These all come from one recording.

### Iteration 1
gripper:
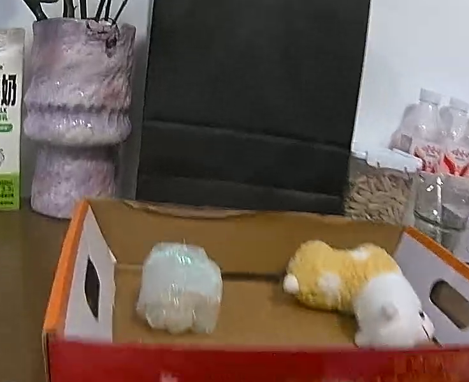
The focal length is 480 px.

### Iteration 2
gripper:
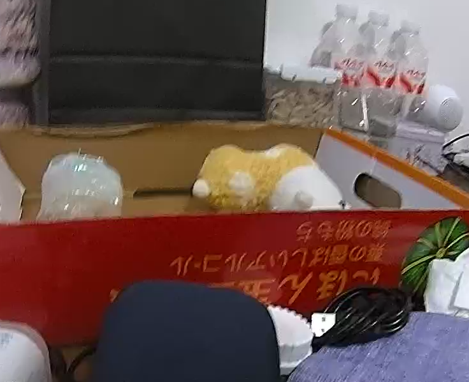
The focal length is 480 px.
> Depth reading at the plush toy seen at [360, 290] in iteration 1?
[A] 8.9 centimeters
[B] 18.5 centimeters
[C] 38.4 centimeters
[C] 38.4 centimeters
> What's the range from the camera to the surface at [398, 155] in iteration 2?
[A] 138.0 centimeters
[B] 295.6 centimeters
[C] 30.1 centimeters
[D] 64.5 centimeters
[D] 64.5 centimeters
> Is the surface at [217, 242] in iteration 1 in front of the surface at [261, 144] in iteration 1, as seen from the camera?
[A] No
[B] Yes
[B] Yes
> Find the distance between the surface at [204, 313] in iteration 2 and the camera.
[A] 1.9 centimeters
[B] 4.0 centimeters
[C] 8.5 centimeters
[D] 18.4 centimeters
[D] 18.4 centimeters
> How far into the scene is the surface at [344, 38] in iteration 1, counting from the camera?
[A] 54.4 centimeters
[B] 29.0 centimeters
[A] 54.4 centimeters
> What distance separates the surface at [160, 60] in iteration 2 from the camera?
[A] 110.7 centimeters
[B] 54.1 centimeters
[B] 54.1 centimeters
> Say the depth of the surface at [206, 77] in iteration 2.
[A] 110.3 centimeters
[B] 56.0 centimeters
[B] 56.0 centimeters
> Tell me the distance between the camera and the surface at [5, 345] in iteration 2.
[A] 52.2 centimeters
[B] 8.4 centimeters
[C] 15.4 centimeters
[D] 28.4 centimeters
[C] 15.4 centimeters
